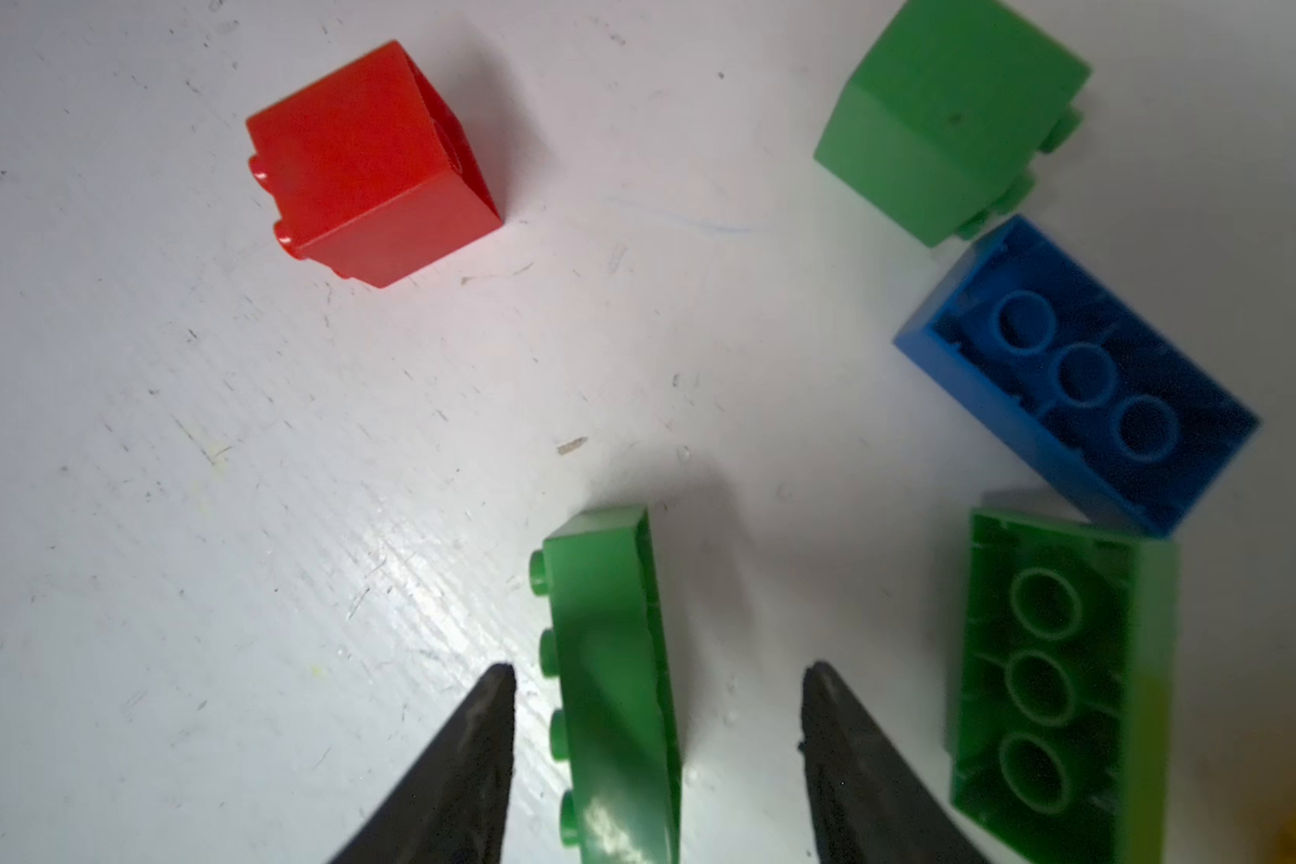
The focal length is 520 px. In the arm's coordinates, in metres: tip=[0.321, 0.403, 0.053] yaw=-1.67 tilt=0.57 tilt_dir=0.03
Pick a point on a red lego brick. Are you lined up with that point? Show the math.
Red lego brick: at (366, 169)
Where the gripper would land: (675, 621)
Gap right in the picture ~ -0.065 m
Gap up in the picture ~ 0.096 m
Picture right, in the arm's axes = (cos(yaw), sin(yaw)) = (cos(-1.67), sin(-1.67)) = (-0.099, -0.995)
Picture up, in the arm's axes = (-sin(yaw), cos(yaw)) = (0.995, -0.099)
Move = gap right * picture right + gap up * picture up = -0.065 * (-0.099, -0.995) + 0.096 * (0.995, -0.099) = (0.102, 0.055) m
Goal = tip + move = (0.321, 0.403) + (0.102, 0.055) = (0.423, 0.458) m
Distance to move = sqrt(0.102**2 + 0.055**2) = 0.116 m
Lined up (within 0.02 m)? 0.116 >= 0.02, so no
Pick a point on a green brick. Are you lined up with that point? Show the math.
Green brick: at (960, 91)
Where the gripper would land: (675, 621)
Gap right in the picture ~ 0.061 m
Gap up in the picture ~ 0.109 m
Picture right, in the arm's axes = (cos(yaw), sin(yaw)) = (cos(-1.67), sin(-1.67)) = (-0.099, -0.995)
Picture up, in the arm's axes = (-sin(yaw), cos(yaw)) = (0.995, -0.099)
Move = gap right * picture right + gap up * picture up = 0.061 * (-0.099, -0.995) + 0.109 * (0.995, -0.099) = (0.102, -0.071) m
Goal = tip + move = (0.321, 0.403) + (0.102, -0.071) = (0.423, 0.332) m
Distance to move = sqrt(0.102**2 + (-0.071)**2) = 0.124 m
Lined up (within 0.02 m)? 0.124 >= 0.02, so no
